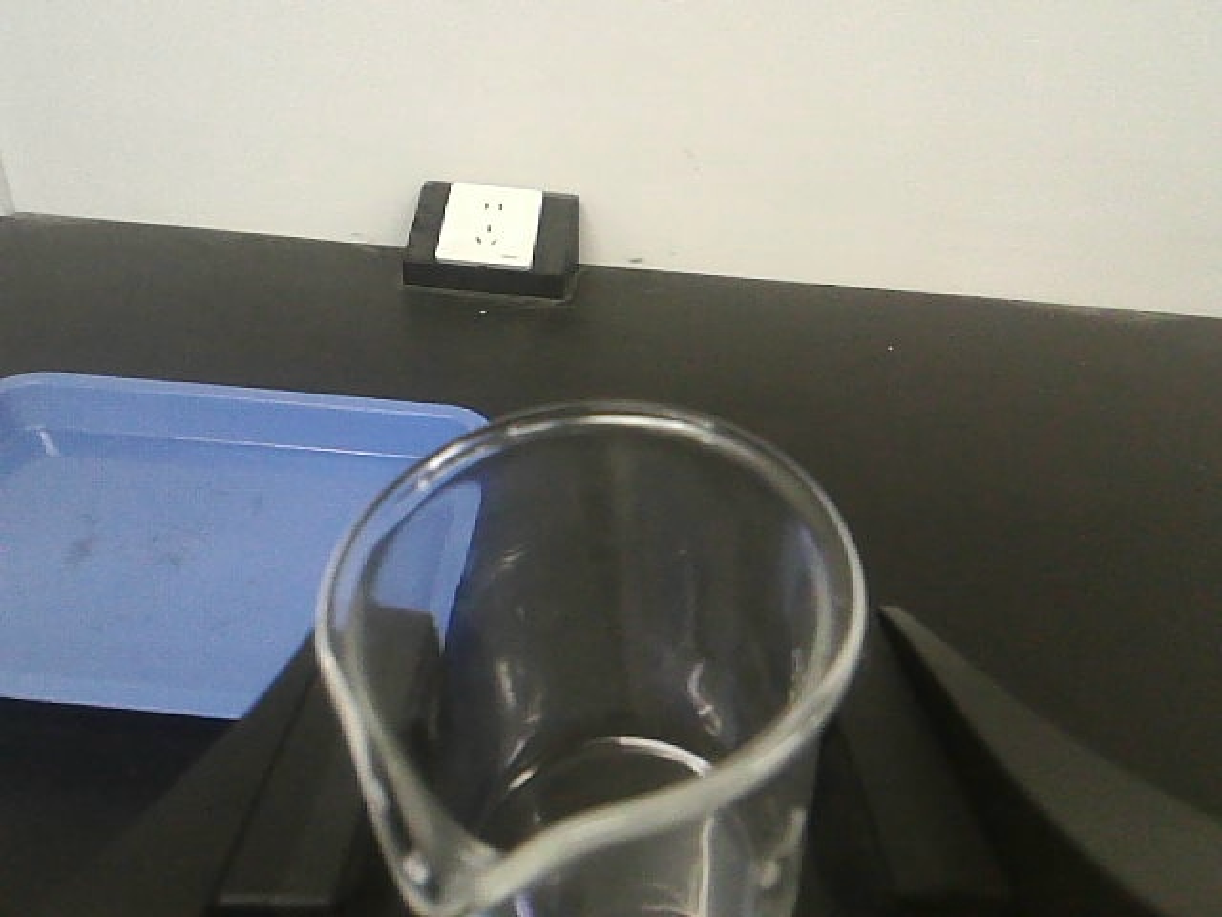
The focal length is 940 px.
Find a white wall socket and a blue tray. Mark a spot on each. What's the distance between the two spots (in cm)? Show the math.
White wall socket: pixel (489, 224), depth ≈ 85.9 cm
Blue tray: pixel (176, 514), depth ≈ 55.1 cm
Difference in the image plane ≈ 27.5 cm
Depth difference = 85.9 − 55.1 = 30.8 cm
Total distance = √(difference in the image plane² + depth difference²) = √(27.5² + 30.8²) = 41.3 cm
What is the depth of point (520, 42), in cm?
82.6
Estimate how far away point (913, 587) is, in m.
0.537
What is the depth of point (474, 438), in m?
0.125
